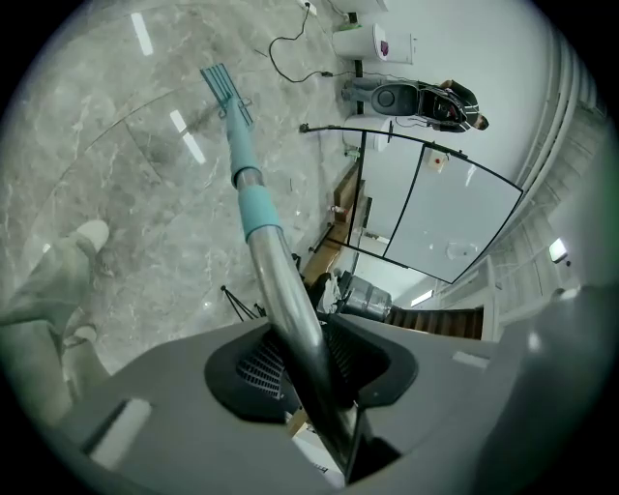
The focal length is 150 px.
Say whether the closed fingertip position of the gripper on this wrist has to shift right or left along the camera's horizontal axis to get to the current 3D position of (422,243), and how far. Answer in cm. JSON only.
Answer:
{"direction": "right", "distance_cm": 108.2}

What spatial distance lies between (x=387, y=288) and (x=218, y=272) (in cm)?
547.1

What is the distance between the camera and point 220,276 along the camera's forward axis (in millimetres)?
736

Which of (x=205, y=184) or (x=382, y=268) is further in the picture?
(x=382, y=268)

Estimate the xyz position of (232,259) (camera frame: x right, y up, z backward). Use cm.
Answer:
(-43.3, -7.5, -78.5)

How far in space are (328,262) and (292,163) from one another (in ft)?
3.869

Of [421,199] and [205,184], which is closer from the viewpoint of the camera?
[205,184]

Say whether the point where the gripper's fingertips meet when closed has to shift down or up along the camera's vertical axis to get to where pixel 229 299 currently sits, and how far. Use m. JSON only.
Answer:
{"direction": "down", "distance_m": 0.247}

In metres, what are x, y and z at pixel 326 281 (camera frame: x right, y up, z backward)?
(0.134, -0.257, -1.039)

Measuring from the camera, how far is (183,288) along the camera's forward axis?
55.4cm

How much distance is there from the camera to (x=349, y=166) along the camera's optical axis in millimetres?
2010

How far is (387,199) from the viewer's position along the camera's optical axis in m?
2.451

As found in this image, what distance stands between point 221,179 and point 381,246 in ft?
11.856

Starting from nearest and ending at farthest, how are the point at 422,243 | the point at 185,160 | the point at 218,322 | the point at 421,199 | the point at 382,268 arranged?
the point at 185,160
the point at 218,322
the point at 421,199
the point at 422,243
the point at 382,268

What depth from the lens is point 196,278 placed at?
61.0cm

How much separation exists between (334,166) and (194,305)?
1768mm

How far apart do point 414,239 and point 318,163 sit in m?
1.149

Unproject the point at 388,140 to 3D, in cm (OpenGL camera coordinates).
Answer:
(102.7, 135.7, -148.6)

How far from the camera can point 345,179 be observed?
1.906 meters

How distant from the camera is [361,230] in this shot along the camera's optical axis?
343.1 centimetres

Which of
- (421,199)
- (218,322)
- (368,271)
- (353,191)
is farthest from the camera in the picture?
(368,271)

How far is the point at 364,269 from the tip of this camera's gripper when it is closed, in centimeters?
501.1

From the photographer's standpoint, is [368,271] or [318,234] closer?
[318,234]

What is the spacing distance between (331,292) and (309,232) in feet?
2.328

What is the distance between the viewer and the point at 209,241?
621mm

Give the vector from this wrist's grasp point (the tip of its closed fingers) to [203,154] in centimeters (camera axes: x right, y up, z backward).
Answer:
(-42.2, 42.1, -34.0)

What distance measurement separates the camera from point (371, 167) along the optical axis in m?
2.134
